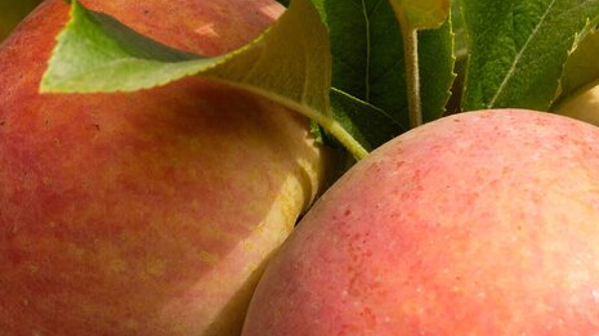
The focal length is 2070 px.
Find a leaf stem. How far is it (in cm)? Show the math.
Pixel: (412, 75)
Opposite edges: (410, 28), (415, 128)
Size in pixels = sqrt((415 - 410)^2 + (128 - 28)^2) = 100 px
Actual size ≈ 1.5 cm
Distance = focal length * actual size / size in pixels = 2070 * 1.5 / 100 = 31.1 cm
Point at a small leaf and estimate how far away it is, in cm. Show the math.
Pixel: (157, 63)
Opposite edges: (52, 53), (330, 71)
Size in pixels = sqrt((330 - 52)^2 + (71 - 53)^2) = 279 px
Actual size ≈ 3.7 cm
Distance = focal length * actual size / size in pixels = 2070 * 3.7 / 279 = 27.5 cm
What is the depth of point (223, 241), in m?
0.296
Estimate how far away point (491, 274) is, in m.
0.270
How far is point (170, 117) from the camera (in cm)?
29.4
